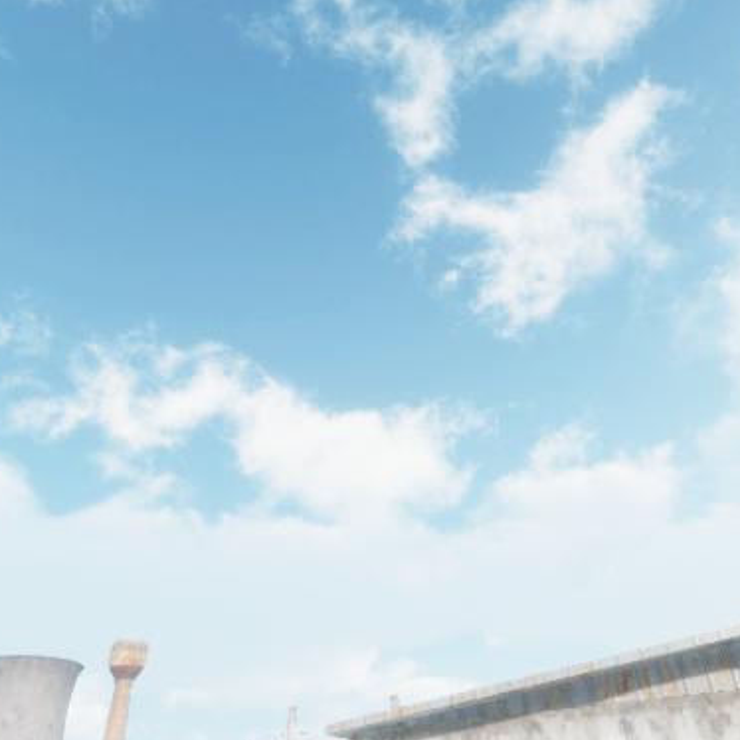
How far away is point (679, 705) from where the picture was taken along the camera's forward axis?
36.3 feet

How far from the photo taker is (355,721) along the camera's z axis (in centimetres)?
1275

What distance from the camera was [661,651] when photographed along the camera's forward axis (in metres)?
11.2

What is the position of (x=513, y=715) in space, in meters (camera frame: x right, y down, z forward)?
(2.95, 7.08, 12.12)

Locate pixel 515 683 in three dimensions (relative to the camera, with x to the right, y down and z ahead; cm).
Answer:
(293, 631, 1189)

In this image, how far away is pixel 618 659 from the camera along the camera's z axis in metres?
11.4

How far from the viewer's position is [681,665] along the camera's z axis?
11.4 meters

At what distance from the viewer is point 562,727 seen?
11650 mm

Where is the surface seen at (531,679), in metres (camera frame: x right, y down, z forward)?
(3.23, 6.20, 11.81)

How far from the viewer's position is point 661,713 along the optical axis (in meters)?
11.1

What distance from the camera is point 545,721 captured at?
38.8 ft

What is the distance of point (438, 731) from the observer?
1253 centimetres
